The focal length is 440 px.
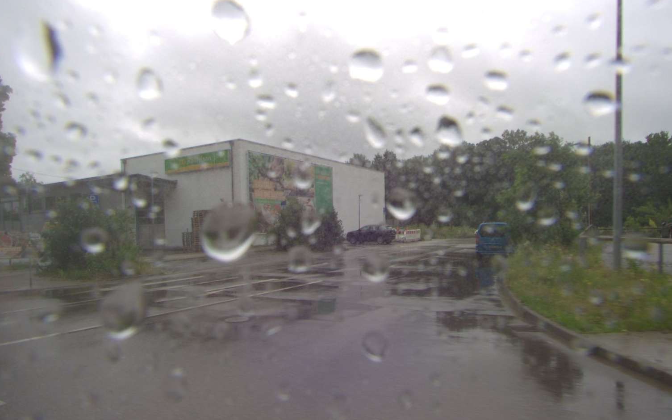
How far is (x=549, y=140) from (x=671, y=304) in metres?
11.4

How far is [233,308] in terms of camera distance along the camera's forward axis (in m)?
8.67

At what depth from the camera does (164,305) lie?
941 cm

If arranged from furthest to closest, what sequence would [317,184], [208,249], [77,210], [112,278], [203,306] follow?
[317,184] > [208,249] > [77,210] > [112,278] > [203,306]

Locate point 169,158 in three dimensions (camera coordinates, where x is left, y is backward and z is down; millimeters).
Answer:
(14090, -37477, -4150)

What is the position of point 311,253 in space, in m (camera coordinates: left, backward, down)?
(1.45, -26.03, 2.46)

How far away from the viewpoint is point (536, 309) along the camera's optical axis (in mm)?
7690

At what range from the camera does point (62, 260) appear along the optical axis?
1826 centimetres

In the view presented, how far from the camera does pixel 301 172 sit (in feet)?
131

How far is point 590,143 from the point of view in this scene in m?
33.6

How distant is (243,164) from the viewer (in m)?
33.6

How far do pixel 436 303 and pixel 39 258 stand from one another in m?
17.0

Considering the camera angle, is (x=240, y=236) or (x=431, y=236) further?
(x=431, y=236)

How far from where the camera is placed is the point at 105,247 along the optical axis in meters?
17.1

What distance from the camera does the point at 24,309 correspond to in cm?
902

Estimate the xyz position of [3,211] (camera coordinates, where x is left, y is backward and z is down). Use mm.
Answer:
(40633, -53998, 198)

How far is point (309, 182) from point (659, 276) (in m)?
33.7

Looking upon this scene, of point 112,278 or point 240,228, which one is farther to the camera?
point 240,228

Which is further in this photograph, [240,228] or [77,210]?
[240,228]

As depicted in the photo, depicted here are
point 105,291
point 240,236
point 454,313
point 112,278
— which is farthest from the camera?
point 240,236

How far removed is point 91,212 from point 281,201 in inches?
586

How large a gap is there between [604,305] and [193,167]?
110 feet

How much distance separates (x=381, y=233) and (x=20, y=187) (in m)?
43.1
